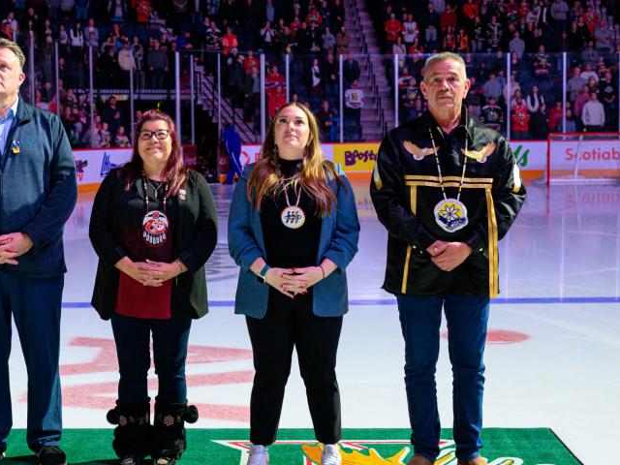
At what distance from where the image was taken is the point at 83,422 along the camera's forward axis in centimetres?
443

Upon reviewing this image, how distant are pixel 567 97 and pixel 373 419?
61.7 feet

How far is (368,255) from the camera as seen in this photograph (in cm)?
1010

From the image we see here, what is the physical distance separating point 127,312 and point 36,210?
55cm

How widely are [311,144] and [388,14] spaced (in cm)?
2291

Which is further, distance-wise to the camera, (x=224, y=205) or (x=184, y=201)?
(x=224, y=205)

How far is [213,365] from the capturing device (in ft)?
18.1

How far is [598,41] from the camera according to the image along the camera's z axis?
25.5 m

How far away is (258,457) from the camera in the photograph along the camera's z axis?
376 cm

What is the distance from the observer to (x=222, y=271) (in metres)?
8.98

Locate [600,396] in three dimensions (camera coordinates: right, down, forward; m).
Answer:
(1.44, 0.82, 4.95)

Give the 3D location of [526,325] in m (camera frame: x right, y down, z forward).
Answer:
(1.45, 0.63, 6.61)

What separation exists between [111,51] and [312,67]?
181 inches

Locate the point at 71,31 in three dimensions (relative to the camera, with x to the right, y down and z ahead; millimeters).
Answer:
(-5220, -4402, 20897)

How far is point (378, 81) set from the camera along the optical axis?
21.8 meters

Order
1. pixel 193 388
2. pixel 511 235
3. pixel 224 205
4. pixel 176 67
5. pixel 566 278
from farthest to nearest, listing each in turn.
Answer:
pixel 176 67
pixel 224 205
pixel 511 235
pixel 566 278
pixel 193 388

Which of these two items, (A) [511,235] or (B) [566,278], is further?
(A) [511,235]

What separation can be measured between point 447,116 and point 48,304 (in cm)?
174

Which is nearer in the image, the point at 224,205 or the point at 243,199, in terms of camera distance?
the point at 243,199

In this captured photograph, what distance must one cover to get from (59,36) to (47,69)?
416 centimetres

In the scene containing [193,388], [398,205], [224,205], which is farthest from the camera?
[224,205]

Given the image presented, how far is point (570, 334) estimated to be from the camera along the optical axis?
6.37 m

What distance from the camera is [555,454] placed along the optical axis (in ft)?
13.2
